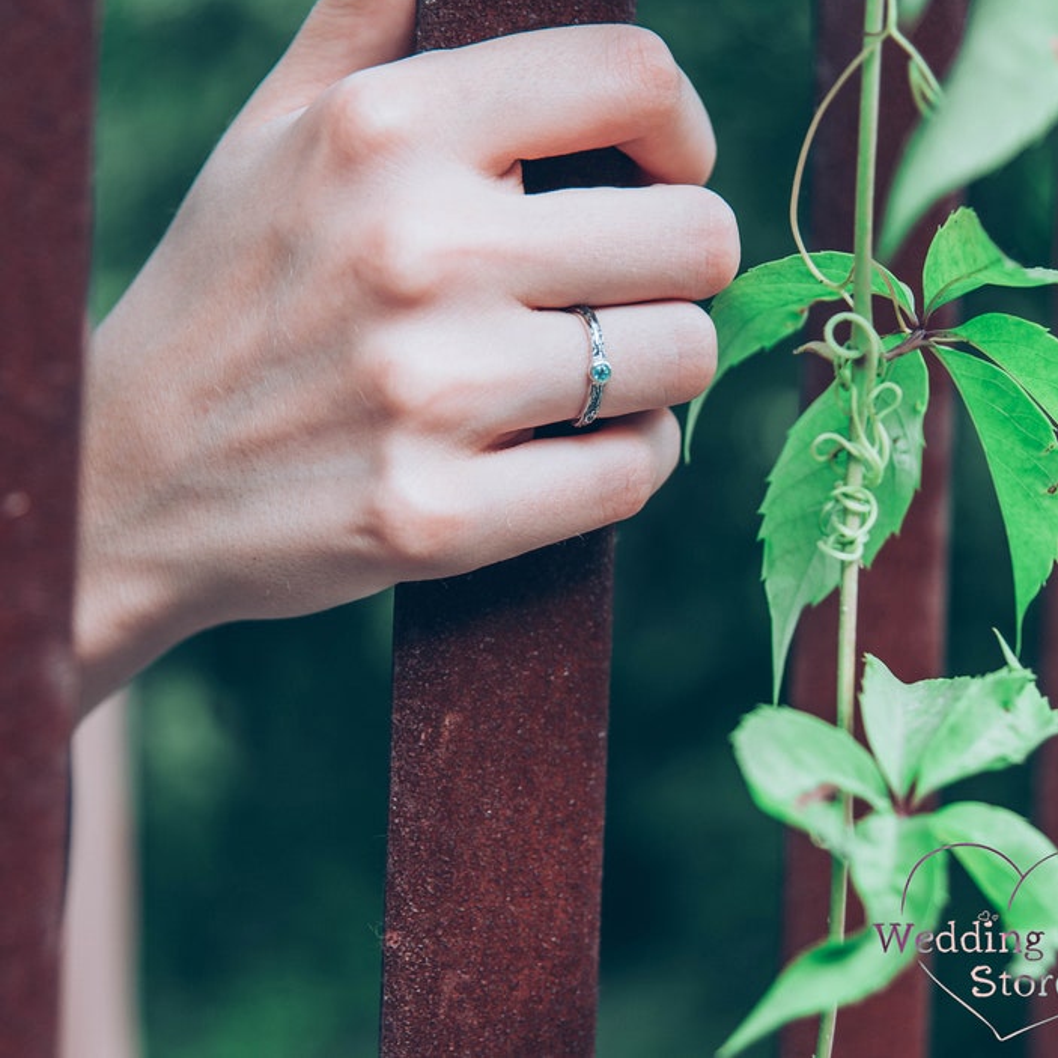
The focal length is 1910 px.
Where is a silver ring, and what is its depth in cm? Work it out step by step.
Position in the image: (595, 364)
Edge pixels: (586, 304), (592, 422)
Apparent size = √((592 - 586)² + (422 - 304)²) = 118 px
True size ≈ 1.9 cm
Depth = focal length × true size / apparent size = 1910 × 1.9 / 118 = 30.8 cm
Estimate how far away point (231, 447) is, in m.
0.326
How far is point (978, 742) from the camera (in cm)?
23.5
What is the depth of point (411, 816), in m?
0.305
